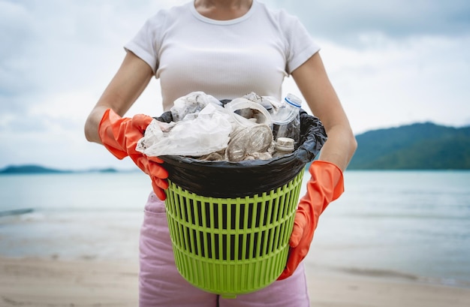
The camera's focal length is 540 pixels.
Width-wise, the green plastic basket comes in at 22 cm.
Width-wise, the black garbage bag at <245, 170> comes in at 26 cm.
Width-wise, the plastic bottle at <287, 119> comes in at 6 cm.
